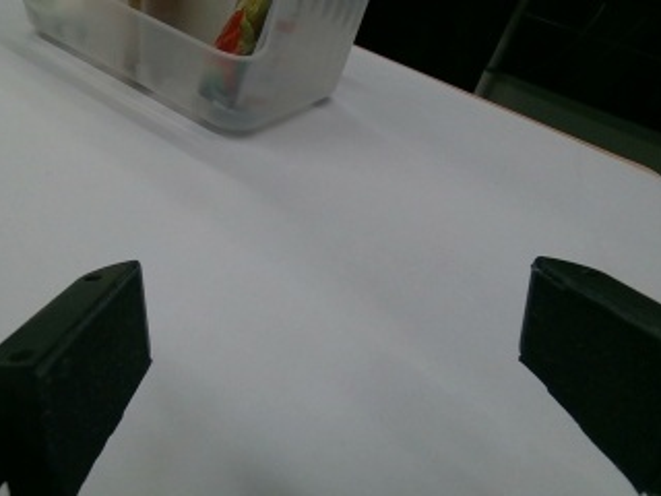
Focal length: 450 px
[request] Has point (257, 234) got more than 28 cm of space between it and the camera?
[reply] No.
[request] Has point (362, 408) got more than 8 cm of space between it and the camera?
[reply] Yes.
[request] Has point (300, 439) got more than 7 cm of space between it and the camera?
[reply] Yes.
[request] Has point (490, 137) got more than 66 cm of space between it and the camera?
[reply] No.
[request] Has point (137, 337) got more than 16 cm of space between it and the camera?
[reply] No.
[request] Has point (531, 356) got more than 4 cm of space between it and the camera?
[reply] Yes.
